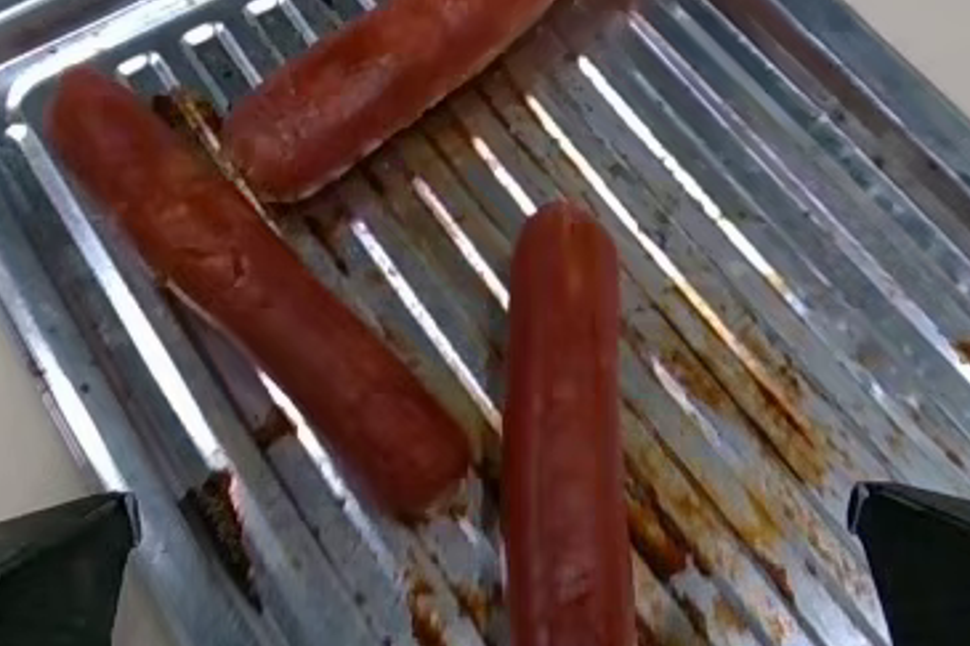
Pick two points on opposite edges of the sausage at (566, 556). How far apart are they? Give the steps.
Real size ≈ 1.6 cm
Opposite edges: (505, 559), (630, 553)
Size in pixels = sqrt((630 - 505)^2 + (559 - 553)^2) = 125 px
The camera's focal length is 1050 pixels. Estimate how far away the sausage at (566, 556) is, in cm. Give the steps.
Depth = focal length * real size / size in pixels = 1050 * 1.6 / 125 = 13.4 cm
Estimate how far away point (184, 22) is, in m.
0.189
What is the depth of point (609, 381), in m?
0.148
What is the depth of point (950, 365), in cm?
16.1
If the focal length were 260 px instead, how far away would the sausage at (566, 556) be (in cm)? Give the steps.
Depth = focal length * real size / size in pixels = 260 * 1.6 / 125 = 3.3 cm
